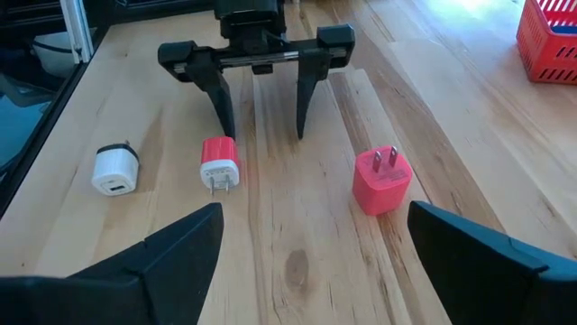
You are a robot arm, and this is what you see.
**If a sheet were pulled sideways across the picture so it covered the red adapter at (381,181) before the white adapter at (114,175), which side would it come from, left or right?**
Right

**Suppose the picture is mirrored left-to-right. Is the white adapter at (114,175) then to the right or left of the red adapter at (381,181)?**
Right

